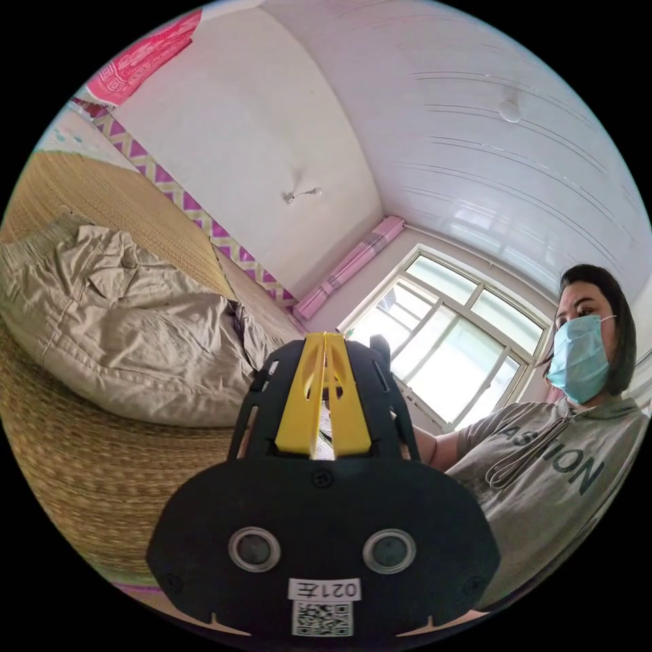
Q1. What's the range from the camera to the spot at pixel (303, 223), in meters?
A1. Its depth is about 2.31 metres.

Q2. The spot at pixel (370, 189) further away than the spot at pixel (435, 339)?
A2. yes

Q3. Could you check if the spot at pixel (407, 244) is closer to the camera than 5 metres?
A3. yes

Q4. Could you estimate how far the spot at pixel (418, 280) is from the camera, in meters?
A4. Depth: 2.55 metres.

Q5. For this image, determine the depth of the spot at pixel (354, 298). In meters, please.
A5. 2.71 metres.

